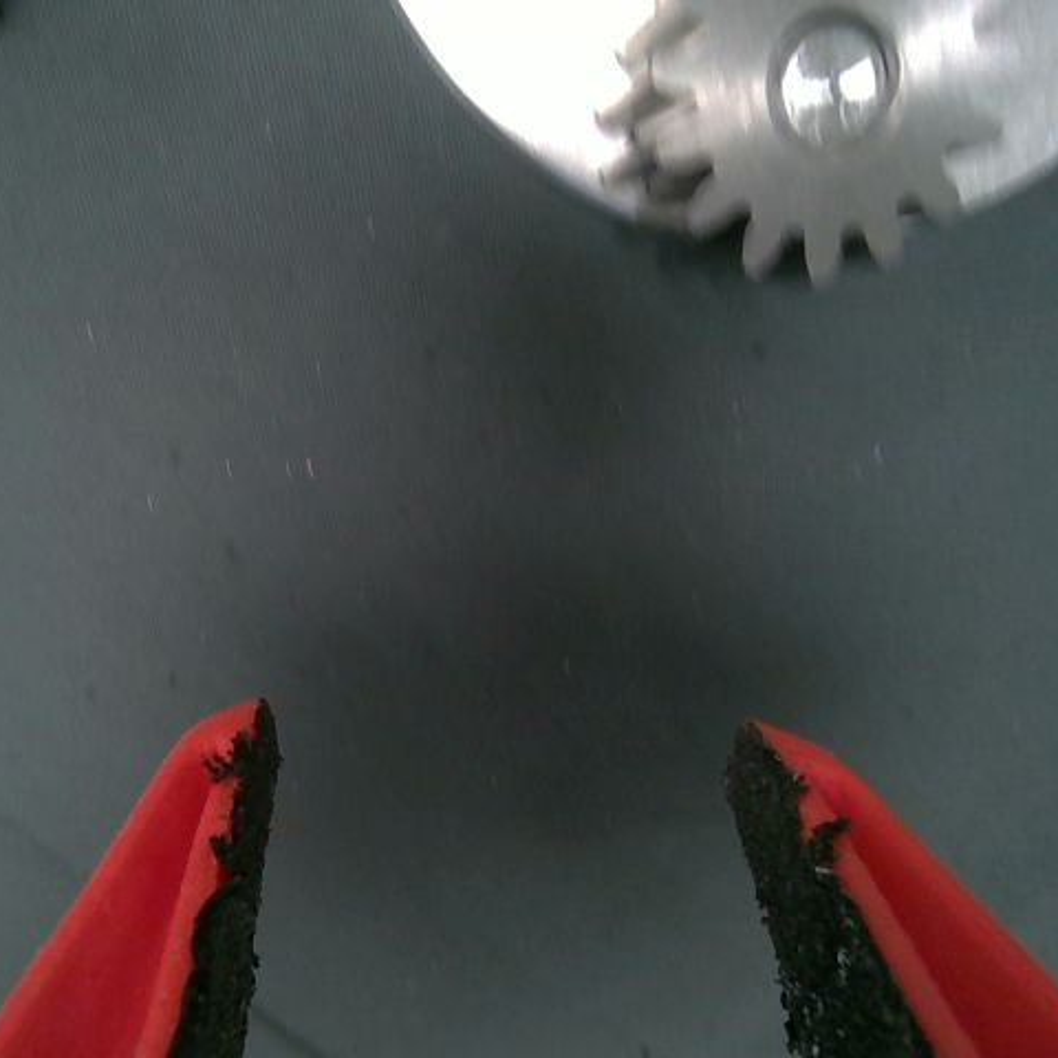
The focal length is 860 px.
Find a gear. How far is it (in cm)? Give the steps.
Position in the image: (810, 120)
Edges: (629, 142), (981, 142)
Apparent size = 981 - 629 = 352 px
True size: about 4.7 cm
Distance = focal length * true size / apparent size = 860 * 4.7 / 352 = 11.5 cm
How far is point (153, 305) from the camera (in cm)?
13.2
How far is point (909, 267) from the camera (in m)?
0.13
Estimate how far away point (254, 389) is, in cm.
13.6
